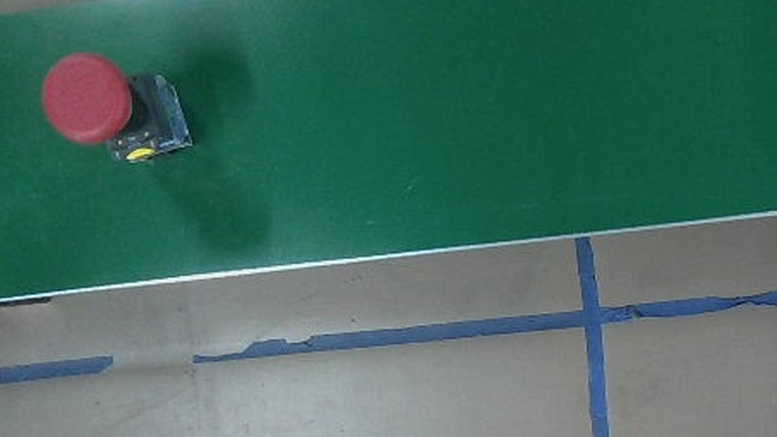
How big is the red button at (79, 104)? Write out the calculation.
Real span: about 3.9 cm
Edge pixels: (56, 128), (117, 67)
Apparent span = sqrt((117 - 56)^2 + (128 - 67)^2) = 86 px
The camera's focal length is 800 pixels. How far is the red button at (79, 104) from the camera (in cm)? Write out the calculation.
Depth = focal length * real span / apparent span = 800 * 3.9 / 86 = 36.3 cm
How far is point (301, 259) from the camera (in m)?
0.42
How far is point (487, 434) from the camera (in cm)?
49.8
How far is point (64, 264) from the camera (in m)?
0.42
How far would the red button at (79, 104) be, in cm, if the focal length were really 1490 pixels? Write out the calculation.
Depth = focal length * real span / apparent span = 1490 * 3.9 / 86 = 67.6 cm
